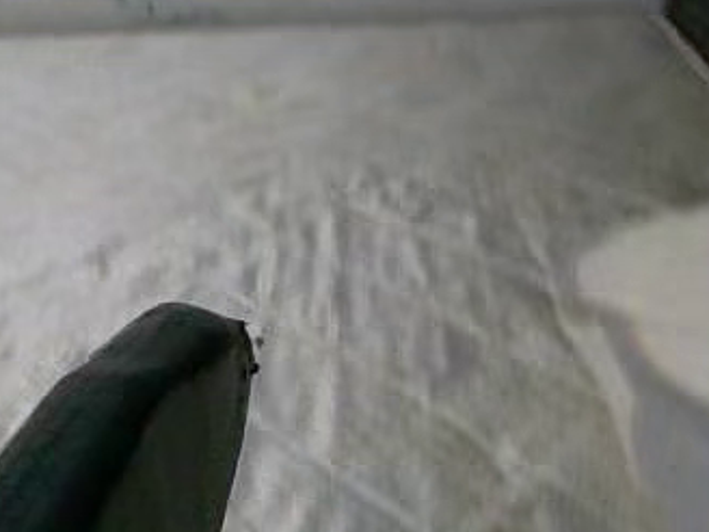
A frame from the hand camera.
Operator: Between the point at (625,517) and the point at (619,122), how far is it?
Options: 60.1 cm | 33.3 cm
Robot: 60.1 cm
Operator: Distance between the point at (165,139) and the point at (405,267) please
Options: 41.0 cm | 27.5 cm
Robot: 41.0 cm
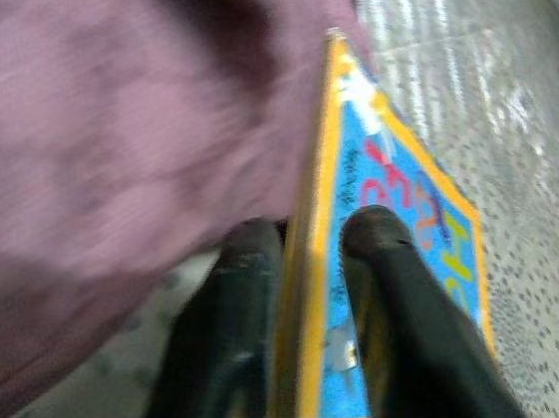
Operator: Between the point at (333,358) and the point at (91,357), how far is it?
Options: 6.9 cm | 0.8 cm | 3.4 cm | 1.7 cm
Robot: 6.9 cm
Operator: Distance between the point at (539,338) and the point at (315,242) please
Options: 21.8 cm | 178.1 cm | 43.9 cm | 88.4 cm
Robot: 21.8 cm
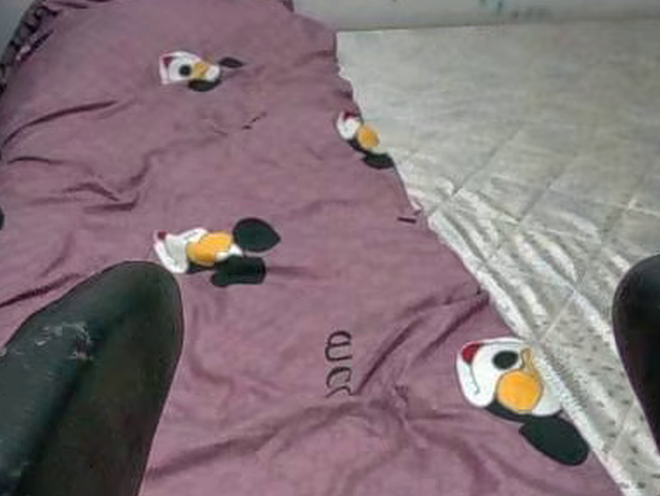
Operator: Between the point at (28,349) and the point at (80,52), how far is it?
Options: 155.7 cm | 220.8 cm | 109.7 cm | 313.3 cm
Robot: 109.7 cm
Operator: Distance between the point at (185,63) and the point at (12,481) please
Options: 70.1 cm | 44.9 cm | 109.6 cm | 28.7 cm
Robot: 109.6 cm
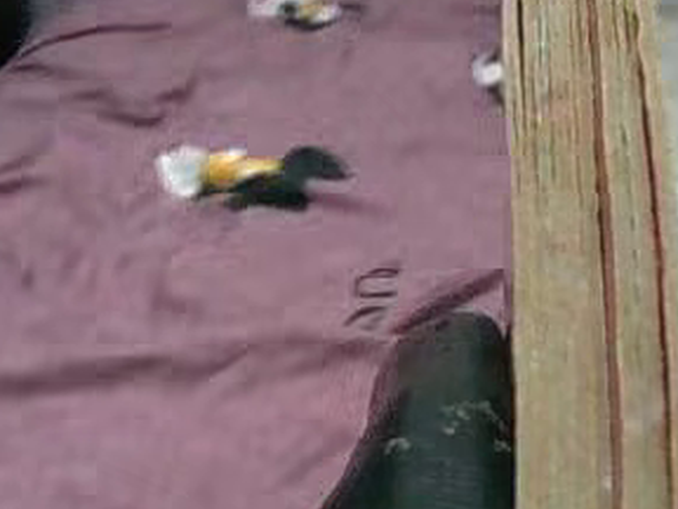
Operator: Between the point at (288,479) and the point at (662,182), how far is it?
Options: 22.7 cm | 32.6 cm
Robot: 32.6 cm
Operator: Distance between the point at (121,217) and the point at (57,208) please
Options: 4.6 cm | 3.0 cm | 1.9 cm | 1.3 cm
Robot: 4.6 cm
